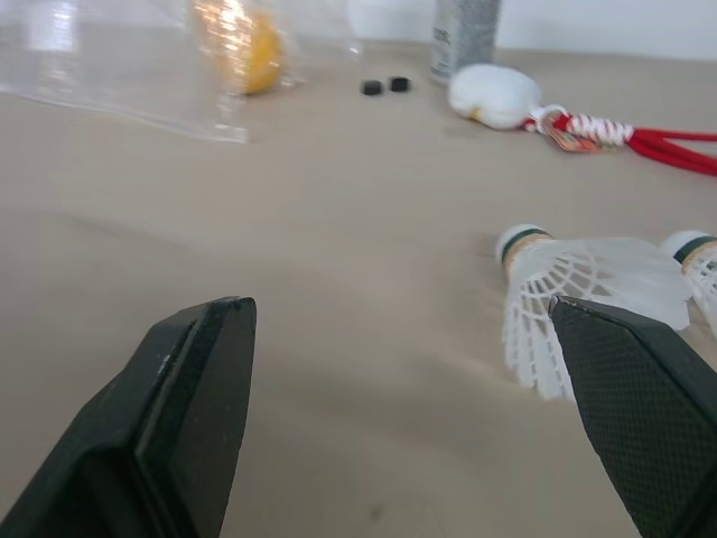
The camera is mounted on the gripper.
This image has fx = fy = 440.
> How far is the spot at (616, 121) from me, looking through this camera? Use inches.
14.1 in.
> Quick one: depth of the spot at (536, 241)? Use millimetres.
206 mm.
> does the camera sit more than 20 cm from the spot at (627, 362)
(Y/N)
N.
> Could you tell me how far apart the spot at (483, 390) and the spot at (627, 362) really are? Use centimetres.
8.7 cm.
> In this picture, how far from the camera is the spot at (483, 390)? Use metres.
0.157 m.
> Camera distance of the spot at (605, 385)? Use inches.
3.2 in.
